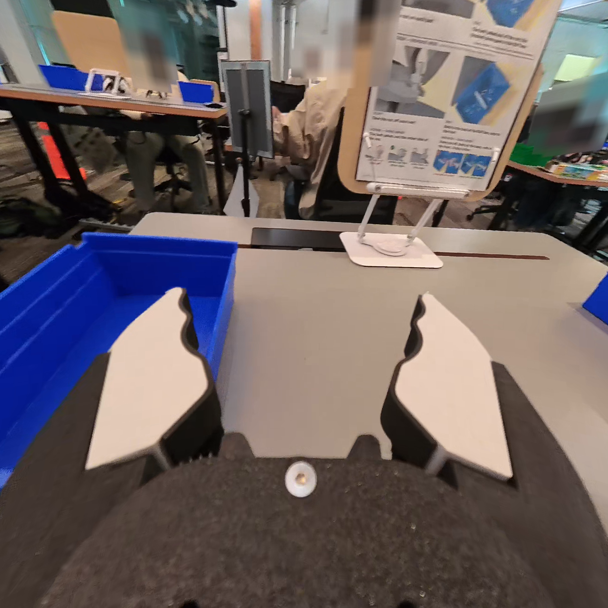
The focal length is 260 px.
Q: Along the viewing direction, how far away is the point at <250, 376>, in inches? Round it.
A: 13in
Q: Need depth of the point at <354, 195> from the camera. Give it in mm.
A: 1309mm
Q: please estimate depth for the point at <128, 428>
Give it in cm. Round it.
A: 6cm
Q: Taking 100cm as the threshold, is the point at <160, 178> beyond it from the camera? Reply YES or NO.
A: YES
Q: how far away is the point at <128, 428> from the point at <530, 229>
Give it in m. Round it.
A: 3.69m
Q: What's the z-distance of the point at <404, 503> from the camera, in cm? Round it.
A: 5cm
